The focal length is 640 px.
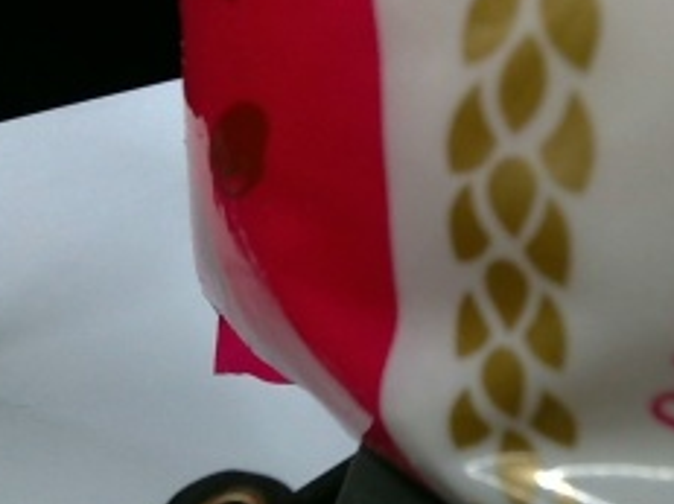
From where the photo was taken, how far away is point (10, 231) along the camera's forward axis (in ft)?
1.032

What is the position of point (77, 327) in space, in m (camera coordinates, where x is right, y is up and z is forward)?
(-0.097, -0.029, 0.258)

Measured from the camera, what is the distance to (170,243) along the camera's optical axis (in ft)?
0.959

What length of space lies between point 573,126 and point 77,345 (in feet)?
0.769

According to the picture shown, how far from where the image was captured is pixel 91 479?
204 millimetres

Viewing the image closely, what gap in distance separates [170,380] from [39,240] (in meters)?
0.118

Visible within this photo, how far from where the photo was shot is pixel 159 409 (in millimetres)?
221

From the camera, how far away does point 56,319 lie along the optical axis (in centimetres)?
26.3

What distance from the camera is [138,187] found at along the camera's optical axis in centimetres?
33.1

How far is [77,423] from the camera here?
0.221 m

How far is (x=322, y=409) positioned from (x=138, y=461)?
57 millimetres

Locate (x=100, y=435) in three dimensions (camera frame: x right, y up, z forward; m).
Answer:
(-0.074, -0.059, 0.217)

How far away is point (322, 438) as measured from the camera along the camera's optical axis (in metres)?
0.203

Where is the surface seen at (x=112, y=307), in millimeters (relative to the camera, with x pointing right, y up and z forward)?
(-86, -22, 264)

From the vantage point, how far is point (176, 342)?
244 mm

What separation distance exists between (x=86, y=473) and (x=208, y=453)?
36 mm
